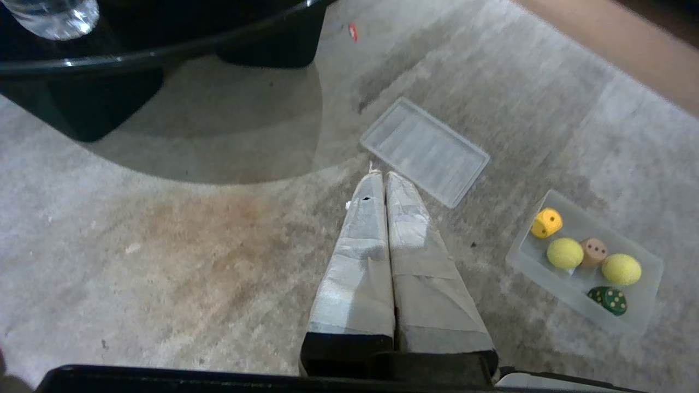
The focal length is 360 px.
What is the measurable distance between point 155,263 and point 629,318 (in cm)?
95.7

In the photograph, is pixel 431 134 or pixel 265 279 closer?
pixel 265 279

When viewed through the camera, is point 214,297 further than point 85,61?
Yes

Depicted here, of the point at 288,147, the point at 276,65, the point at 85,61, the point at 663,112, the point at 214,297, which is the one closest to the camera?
the point at 85,61

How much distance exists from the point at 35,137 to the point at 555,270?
114.7 cm

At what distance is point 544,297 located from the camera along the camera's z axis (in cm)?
73.1

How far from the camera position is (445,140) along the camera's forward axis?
0.868 metres

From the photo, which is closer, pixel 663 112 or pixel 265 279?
pixel 265 279

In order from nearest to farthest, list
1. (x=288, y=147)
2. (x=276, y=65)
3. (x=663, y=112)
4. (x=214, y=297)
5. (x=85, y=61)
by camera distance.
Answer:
(x=85, y=61)
(x=214, y=297)
(x=288, y=147)
(x=276, y=65)
(x=663, y=112)

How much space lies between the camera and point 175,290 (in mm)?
652

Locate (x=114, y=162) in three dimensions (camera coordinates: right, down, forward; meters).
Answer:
(-0.498, -0.084, 0.746)

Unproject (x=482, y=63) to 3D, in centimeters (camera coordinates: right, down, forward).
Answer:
(37.8, -39.7, 100.1)

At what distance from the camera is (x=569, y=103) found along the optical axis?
3.193 feet

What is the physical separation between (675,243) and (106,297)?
1.219 metres

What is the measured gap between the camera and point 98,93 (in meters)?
0.676

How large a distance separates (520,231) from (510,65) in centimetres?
52.0

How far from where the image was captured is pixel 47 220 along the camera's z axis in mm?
680

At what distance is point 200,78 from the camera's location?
863 mm

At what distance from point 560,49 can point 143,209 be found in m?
1.217

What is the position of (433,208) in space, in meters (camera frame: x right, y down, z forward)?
(0.185, 0.014, 0.781)

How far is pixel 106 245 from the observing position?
26.48 inches

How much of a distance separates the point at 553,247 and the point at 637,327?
0.737 ft

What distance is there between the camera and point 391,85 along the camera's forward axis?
36.41 inches
